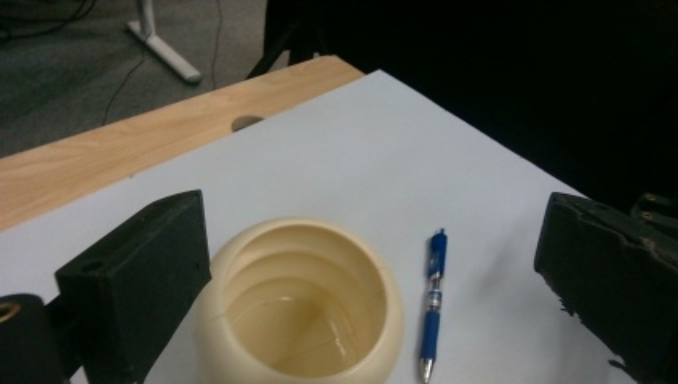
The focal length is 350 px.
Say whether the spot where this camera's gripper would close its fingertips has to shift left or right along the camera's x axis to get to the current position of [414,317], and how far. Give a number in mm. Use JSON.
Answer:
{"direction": "right", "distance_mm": 51}

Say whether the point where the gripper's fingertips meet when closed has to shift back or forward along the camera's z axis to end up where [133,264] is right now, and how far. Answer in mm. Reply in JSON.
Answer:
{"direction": "back", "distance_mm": 51}

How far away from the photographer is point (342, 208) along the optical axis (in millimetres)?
338

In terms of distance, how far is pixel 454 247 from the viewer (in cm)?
34.0

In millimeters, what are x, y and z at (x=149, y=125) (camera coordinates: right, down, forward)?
(-207, -73, 378)

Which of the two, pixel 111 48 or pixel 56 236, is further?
pixel 111 48

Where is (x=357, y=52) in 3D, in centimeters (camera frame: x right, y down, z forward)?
(7.0, -53.9, 132.9)

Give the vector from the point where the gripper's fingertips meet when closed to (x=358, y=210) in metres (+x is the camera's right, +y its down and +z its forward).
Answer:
(0.010, 0.010, 0.228)

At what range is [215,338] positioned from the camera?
0.468 ft

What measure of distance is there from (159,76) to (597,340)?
1.625 metres

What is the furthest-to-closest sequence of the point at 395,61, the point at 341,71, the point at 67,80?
1. the point at 67,80
2. the point at 395,61
3. the point at 341,71

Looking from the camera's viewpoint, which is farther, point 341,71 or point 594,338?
point 341,71

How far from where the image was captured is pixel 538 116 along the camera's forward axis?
90.9cm

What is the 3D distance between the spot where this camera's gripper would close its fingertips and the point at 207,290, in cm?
8.8

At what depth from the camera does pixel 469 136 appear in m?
0.484

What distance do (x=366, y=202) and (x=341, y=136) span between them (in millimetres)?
101

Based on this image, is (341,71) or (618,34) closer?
(341,71)

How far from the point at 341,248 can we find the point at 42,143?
4.237ft

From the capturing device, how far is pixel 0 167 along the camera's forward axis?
301 mm

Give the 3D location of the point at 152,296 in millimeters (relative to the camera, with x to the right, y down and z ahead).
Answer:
(-37, 20, 68)

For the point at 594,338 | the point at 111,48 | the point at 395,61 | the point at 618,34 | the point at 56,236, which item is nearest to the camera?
the point at 56,236

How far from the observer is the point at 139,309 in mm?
64

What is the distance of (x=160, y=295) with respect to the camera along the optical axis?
0.231 feet

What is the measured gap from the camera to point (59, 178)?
0.307 metres

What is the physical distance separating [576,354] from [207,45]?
6.095 feet

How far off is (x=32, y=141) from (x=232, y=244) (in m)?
1.284

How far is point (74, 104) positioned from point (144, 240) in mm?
1492
